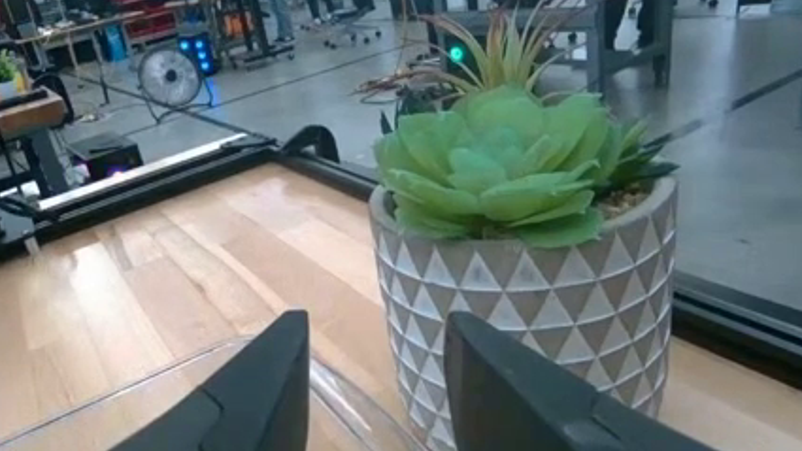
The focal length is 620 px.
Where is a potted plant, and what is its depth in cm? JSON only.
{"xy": [521, 202], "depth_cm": 21.0}
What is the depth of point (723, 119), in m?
2.845
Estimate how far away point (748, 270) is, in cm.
177.7
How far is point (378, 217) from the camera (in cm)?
26.8
